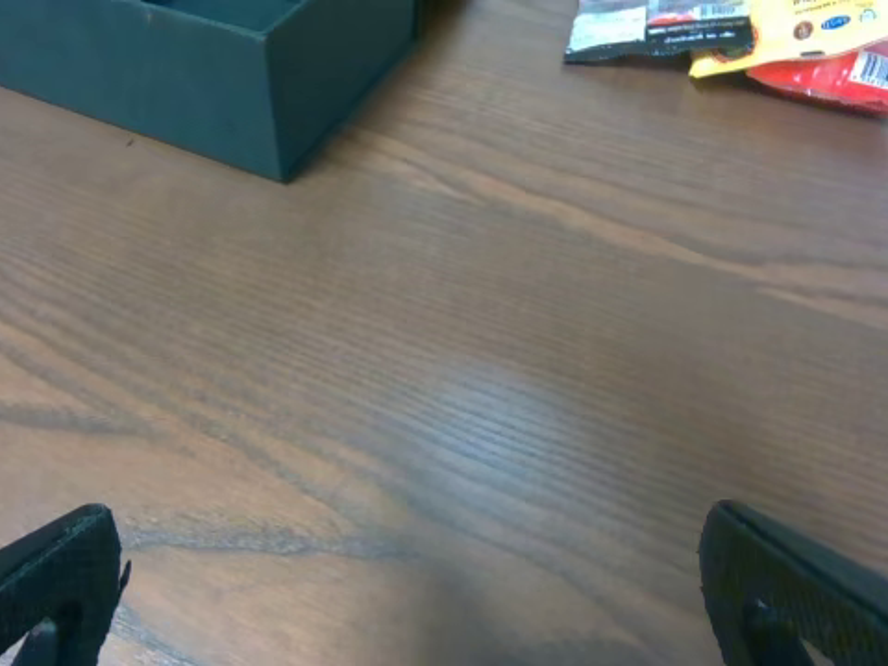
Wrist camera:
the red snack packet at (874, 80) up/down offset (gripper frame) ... 2.3 in up
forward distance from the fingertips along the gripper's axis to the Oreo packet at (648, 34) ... 14.3 in
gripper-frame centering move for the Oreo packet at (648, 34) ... 6.3 in to the right, then 3.4 in up
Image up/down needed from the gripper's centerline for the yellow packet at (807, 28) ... up
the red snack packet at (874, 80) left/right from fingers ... 11.1 in to the right
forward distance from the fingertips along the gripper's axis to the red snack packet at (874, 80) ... 12.5 in
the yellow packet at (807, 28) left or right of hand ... right
